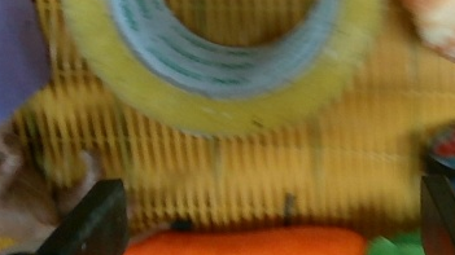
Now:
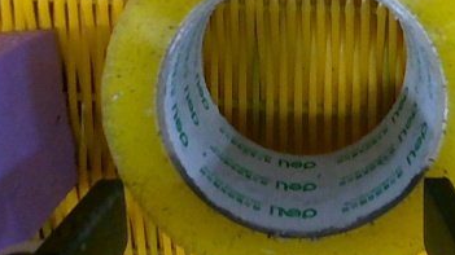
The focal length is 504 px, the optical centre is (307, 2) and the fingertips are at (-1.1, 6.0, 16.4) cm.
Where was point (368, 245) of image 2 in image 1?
[289, 100]
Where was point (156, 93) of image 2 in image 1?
out of view
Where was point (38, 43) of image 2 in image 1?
out of view
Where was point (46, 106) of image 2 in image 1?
[16, 10]
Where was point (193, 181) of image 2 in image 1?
[141, 55]
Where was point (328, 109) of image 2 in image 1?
[258, 5]
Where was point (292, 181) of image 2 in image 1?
[232, 63]
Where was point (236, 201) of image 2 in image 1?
[181, 73]
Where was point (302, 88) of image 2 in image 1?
out of view
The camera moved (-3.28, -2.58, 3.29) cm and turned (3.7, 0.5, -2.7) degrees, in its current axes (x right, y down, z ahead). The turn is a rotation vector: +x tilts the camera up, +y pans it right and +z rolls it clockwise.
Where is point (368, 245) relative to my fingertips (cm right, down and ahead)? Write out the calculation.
Same point in image 1: (289, 100)
Lens distortion: small
With the camera's turn undone = (289, 100) rotated by (-3.7, -0.5, 2.7) degrees = (279, 133)
Disparity in y = 133 - 245 = -112 px
Pixels from centre = 133 - 2 = 131 px
Depth = (focal length * move down - pixels from centre * move ahead) / disparity = (504 * (-2.58) - 131 * 3.29) / (-112) = (-1300.32 - 430.99) / (-112) = -1731.31 / (-112) = 15.5 cm
Right of the camera = (x - centre x) * depth / focal length = (368 - 307) * 15.5 / 504 = 1.9 cm
Down from the camera = (y - centre y) * depth / focal length = (245 - 2) * 15.5 / 504 = 7.5 cm
From the fingertips = (right, down, depth) - fingertips = (1.9, 7.5, 15.5) - (-1.1, 6.0, 16.4) = (3.0, 1.5, -0.9) cm
Is that point where the fingertips would close? maybe
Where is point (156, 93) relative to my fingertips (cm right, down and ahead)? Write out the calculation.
Same point in image 1: out of view, so can't triangulate
Depth by eye: about 14.4 cm
Right of the camera = (x - centre x) * depth / focal length = (156 - 307) * 14.4 / 504 = -4.3 cm
Down from the camera = (y - centre y) * depth / focal length = (93 - 2) * 14.4 / 504 = 2.6 cm
From the fingertips = (right, down, depth) - fingertips = (-4.3, 2.6, 14.4) - (-1.1, 6.0, 16.4) = (-3.2, -3.4, -2.0) cm
Is that point where the fingertips would close? no
